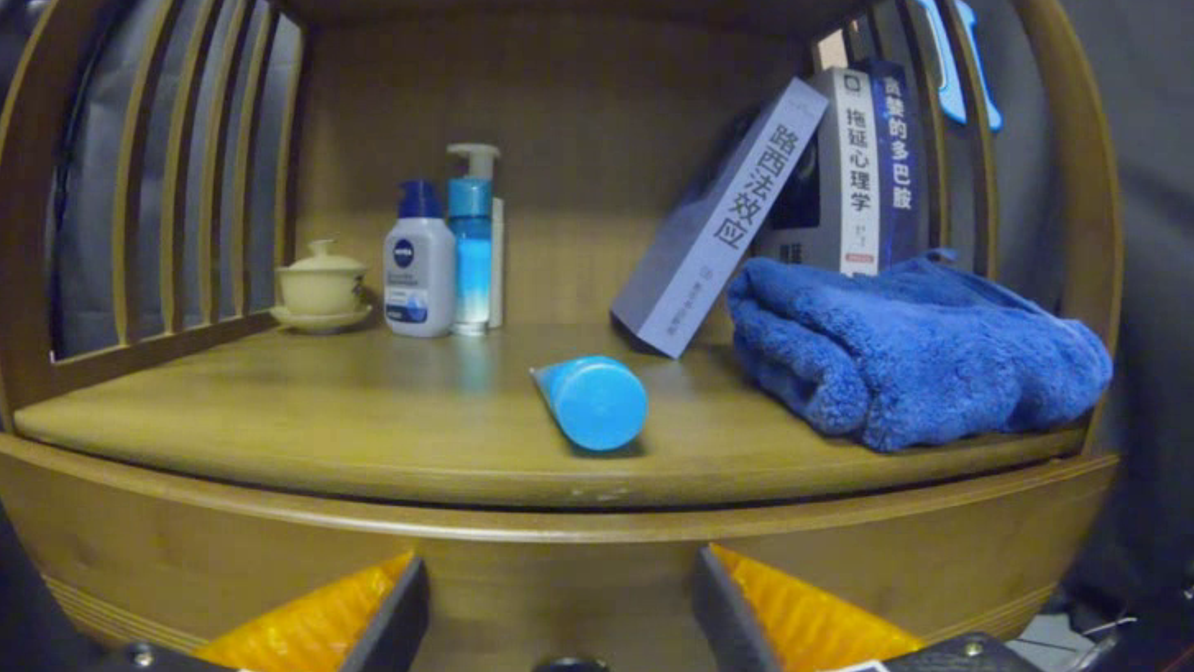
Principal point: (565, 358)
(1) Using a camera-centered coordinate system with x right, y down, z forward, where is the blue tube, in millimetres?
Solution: 9, 17, 176
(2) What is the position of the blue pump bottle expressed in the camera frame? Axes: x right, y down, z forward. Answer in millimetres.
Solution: -75, -112, 431
